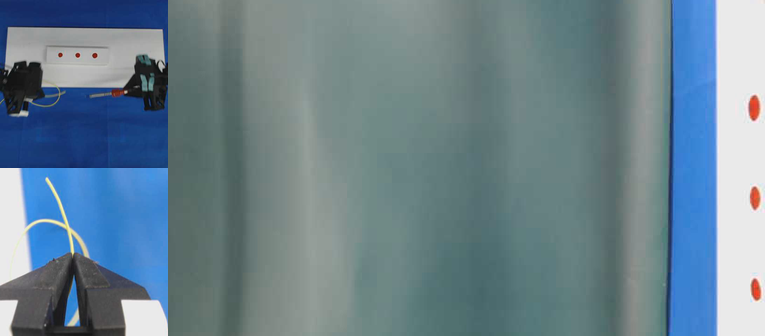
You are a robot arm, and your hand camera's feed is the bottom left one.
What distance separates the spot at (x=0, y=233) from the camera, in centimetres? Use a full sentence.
The distance from the camera to the spot at (x=0, y=233) is 23.5 centimetres.
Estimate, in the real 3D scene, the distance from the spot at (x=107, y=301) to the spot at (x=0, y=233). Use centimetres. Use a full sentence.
In the real scene, the spot at (x=107, y=301) and the spot at (x=0, y=233) are separated by 19.3 centimetres, point to point.
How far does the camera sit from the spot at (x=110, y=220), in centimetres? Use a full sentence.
The estimated depth of the spot at (x=110, y=220) from the camera is 26.1 centimetres.
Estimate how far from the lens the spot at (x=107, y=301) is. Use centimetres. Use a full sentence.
The range from the camera to the spot at (x=107, y=301) is 7.3 centimetres.
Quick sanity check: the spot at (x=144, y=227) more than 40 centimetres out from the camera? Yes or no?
no
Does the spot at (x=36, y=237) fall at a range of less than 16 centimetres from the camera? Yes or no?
no
